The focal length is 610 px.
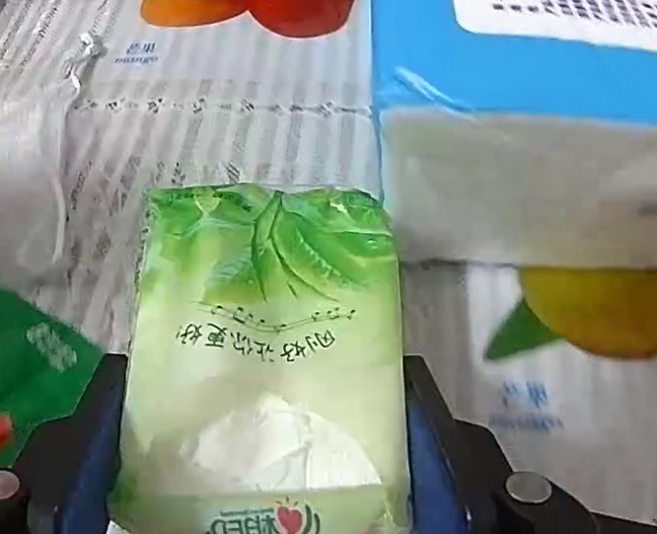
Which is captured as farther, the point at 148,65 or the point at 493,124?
the point at 148,65

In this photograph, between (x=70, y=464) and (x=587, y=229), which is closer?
(x=70, y=464)

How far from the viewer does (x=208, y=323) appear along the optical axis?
10.7 centimetres

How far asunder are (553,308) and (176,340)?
91 mm

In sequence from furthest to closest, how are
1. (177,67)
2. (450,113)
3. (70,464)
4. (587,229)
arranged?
(177,67), (587,229), (450,113), (70,464)

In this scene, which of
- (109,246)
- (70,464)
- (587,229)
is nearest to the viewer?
(70,464)

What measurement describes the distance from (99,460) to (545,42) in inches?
4.41

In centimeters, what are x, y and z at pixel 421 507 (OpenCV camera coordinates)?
(1.6, 4.0, 9.5)

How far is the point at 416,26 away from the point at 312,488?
0.089 metres

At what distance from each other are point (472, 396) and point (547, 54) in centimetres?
7.5

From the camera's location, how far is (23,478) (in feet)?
0.252

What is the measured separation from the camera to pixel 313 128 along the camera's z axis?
0.587ft

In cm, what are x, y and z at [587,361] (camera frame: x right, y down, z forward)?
(6.2, 2.3, 13.6)

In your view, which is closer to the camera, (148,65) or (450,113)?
(450,113)

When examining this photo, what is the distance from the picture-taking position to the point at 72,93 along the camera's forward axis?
7.61 inches

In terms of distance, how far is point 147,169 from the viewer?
0.568 ft

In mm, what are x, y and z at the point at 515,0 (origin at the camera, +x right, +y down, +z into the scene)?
(42, -56, 118)

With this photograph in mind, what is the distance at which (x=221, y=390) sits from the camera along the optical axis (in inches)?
4.02

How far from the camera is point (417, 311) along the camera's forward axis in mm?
145

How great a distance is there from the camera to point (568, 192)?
122mm

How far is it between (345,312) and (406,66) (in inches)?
1.86

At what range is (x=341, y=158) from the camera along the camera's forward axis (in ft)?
0.565

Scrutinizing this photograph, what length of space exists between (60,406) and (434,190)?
0.317ft
